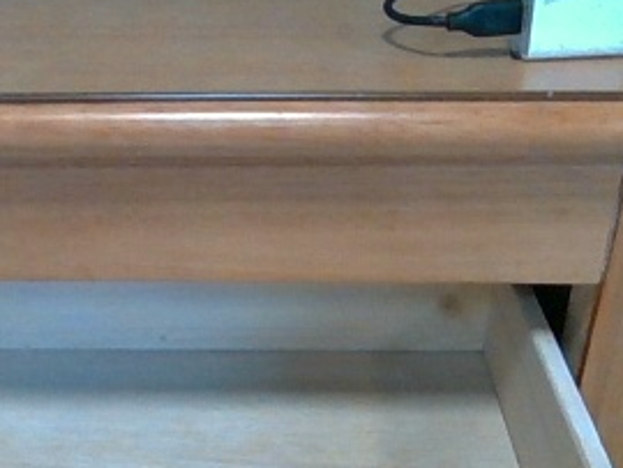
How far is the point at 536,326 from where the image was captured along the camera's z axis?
465 millimetres

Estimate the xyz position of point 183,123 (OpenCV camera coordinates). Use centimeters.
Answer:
(-5.1, -4.4, 36.5)

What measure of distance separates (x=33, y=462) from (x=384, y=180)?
9.16 inches

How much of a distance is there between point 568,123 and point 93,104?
0.19m

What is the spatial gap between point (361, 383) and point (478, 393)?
6.5cm

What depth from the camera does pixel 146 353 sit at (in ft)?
1.78

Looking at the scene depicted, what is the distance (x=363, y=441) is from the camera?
1.590 feet

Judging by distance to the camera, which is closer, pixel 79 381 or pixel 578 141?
pixel 578 141

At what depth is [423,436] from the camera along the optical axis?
0.49 m

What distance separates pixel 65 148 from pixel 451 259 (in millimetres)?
174

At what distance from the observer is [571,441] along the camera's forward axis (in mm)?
403

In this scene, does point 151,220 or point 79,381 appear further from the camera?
point 79,381

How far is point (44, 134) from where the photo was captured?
36.3 cm

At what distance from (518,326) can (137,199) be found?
213 millimetres

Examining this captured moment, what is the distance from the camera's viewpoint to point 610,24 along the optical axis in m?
0.41

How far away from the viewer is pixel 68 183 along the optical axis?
15.21 inches

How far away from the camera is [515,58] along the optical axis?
0.42 m

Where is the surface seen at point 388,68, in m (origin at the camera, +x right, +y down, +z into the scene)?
(0.032, -0.071, 0.403)

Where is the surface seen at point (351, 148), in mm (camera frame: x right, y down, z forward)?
(15, -34, 375)

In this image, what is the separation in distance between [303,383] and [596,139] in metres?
0.22
